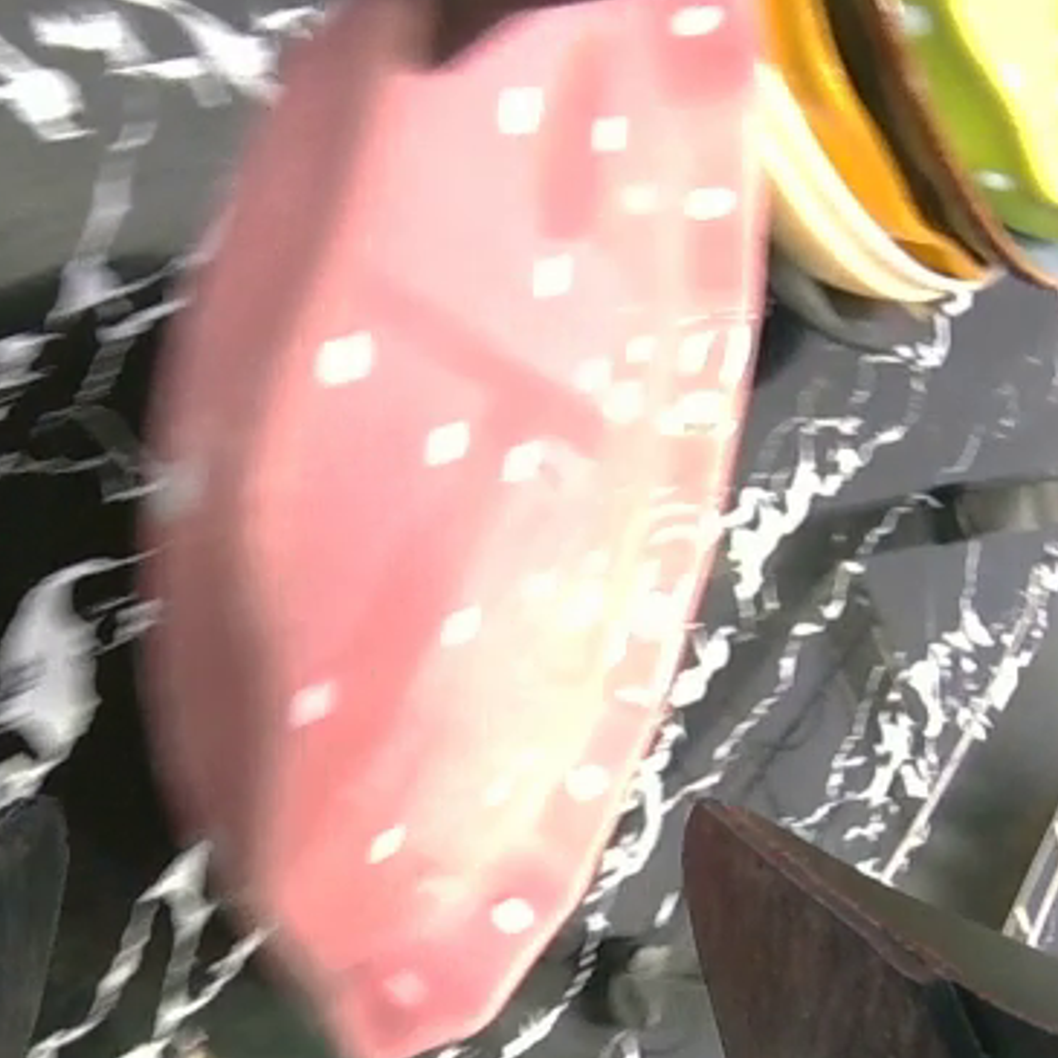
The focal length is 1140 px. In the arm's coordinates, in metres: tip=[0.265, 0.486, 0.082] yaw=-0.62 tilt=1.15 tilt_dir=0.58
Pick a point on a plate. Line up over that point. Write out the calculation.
Plate: pixel (798, 42)
Going straight down, the gripper lands at: (283, 829)
Offset right in the picture ≈ 0.127 m
Offset up in the picture ≈ 0.178 m
Picture right, in the arm's axes = (cos(yaw), sin(yaw)) = (cos(-0.62), sin(-0.62)) = (0.814, -0.581)
Picture up, in the arm's axes = (-sin(yaw), cos(yaw)) = (0.581, 0.814)
Move = offset right * picture right + offset up * picture up = 0.127 * (0.814, -0.581) + 0.178 * (0.581, 0.814) = (0.207, 0.071) m
New position = tip + move = (0.265, 0.486) + (0.207, 0.071) = (0.472, 0.557) m
Distance to move = sqrt(0.207^2 + 0.071^2) = 0.219 m
Lined up before the move (within 0.02 m)? 0.219 >= 0.02, so no
